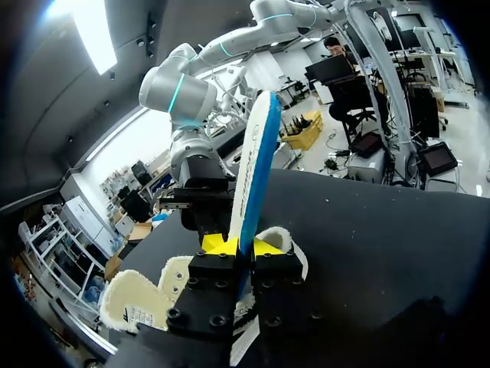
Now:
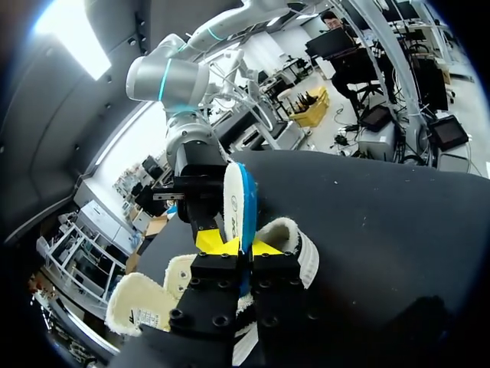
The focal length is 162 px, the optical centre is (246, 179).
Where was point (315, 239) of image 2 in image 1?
[305, 248]
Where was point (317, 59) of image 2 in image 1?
[315, 83]
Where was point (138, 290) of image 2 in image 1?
[132, 288]
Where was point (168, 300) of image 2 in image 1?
[162, 300]
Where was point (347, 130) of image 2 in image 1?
[337, 155]
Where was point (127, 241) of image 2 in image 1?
[108, 243]
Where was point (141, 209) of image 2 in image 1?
[125, 213]
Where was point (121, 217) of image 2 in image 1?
[104, 218]
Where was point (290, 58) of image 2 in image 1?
[289, 80]
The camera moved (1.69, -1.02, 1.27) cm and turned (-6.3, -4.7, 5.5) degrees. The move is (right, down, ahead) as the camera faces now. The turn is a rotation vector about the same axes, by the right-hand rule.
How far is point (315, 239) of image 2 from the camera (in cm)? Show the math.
In image 1: (305, 248)
Lens distortion: too large to triangulate
Depth ~ 16.7 cm
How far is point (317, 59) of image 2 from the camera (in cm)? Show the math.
In image 1: (315, 83)
Lens distortion: too large to triangulate
Depth ~ 268.8 cm
